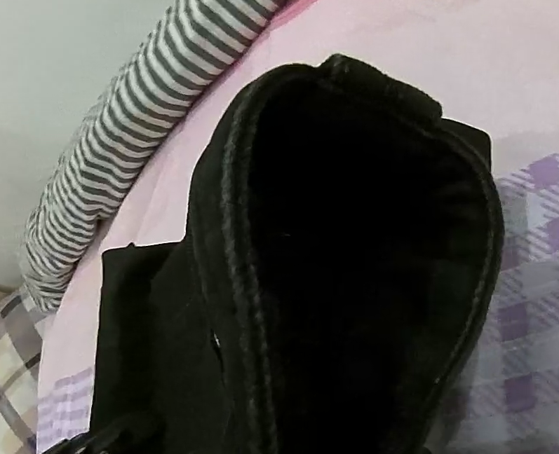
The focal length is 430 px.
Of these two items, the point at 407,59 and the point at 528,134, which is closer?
the point at 528,134

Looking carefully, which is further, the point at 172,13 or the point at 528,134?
the point at 172,13

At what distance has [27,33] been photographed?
1.653 ft

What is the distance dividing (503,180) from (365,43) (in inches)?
5.83

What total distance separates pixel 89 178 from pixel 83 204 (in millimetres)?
44

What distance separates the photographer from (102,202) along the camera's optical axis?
0.537 metres

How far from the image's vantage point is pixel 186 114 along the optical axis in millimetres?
470

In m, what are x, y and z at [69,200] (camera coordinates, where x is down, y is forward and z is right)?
(-0.043, 0.529, -0.279)

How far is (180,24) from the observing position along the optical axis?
39.5 centimetres

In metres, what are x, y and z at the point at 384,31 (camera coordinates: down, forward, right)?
(-0.125, 0.248, 0.063)

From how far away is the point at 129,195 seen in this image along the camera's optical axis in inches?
20.96

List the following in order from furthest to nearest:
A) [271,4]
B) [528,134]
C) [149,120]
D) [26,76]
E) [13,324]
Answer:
[13,324], [26,76], [149,120], [271,4], [528,134]

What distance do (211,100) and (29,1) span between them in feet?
1.091

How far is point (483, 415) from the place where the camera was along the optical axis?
0.417 feet

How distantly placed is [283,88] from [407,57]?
182 millimetres

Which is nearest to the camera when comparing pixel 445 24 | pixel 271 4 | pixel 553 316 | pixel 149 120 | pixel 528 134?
pixel 553 316

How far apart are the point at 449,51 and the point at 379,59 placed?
0.051 m

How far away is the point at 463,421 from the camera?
13.2 cm

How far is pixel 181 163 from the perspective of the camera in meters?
0.427

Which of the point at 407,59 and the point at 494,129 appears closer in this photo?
the point at 494,129

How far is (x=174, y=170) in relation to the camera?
0.435 meters

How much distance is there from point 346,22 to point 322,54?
3.1 cm

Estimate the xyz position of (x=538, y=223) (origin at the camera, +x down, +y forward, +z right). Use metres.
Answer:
(-0.004, 0.137, 0.093)
